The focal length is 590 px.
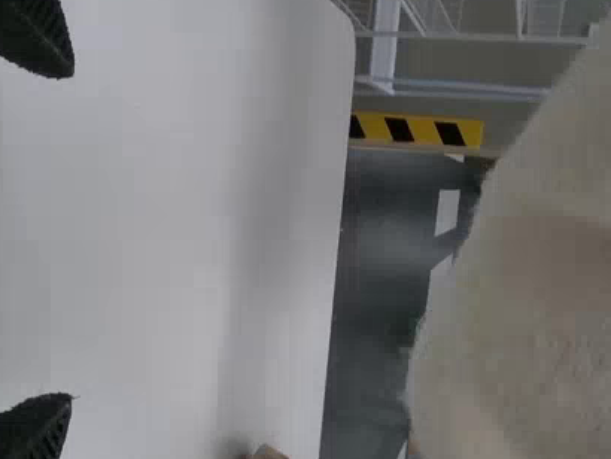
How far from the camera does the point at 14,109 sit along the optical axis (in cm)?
22.7

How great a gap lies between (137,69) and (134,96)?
13mm

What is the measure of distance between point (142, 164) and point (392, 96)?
1966 millimetres

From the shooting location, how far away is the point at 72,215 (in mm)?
263

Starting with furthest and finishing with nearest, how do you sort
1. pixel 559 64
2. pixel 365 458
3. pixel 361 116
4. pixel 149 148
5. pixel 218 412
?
pixel 365 458
pixel 361 116
pixel 559 64
pixel 218 412
pixel 149 148

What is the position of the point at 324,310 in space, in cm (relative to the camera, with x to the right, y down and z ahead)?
(2.0, 8.7, 62.3)

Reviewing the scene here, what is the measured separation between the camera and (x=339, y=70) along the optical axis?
22.41 inches

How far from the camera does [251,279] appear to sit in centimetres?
44.3

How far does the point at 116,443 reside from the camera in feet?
1.028

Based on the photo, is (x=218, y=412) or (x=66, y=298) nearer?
(x=66, y=298)

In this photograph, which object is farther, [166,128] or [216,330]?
[216,330]

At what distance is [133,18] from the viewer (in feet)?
0.935

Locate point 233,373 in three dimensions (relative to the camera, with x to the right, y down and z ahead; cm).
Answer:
(-5.4, 10.7, 43.5)

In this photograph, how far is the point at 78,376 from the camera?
0.279 meters

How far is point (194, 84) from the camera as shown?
34.2 cm

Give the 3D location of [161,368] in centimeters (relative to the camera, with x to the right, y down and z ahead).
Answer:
(-8.5, 8.2, 34.4)

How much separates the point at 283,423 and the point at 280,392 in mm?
39

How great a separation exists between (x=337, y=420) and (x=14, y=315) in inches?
147.06

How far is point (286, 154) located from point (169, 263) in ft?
0.566

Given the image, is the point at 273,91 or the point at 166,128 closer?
the point at 166,128

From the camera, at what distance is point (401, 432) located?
242.36 inches

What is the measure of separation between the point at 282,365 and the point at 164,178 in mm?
256

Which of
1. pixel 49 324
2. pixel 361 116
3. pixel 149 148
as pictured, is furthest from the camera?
pixel 361 116
